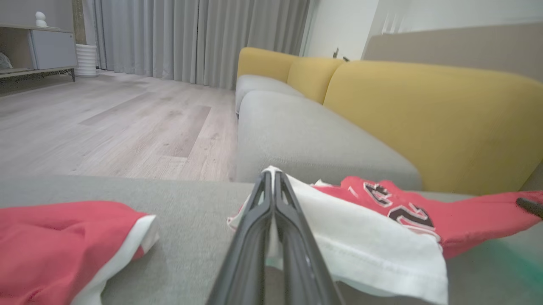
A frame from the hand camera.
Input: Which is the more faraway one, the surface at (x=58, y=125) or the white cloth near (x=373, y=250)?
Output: The surface at (x=58, y=125), by depth.
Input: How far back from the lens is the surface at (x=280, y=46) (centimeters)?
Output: The camera is 322.5 cm from the surface at (x=280, y=46).
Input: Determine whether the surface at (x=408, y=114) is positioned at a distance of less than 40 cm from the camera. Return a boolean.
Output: false
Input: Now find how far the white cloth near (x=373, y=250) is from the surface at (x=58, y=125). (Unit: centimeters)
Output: 170.0 cm
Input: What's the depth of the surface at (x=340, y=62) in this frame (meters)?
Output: Somewhere near 1.486 m.
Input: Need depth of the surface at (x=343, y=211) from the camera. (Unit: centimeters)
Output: The surface at (x=343, y=211) sits about 11.1 cm away.
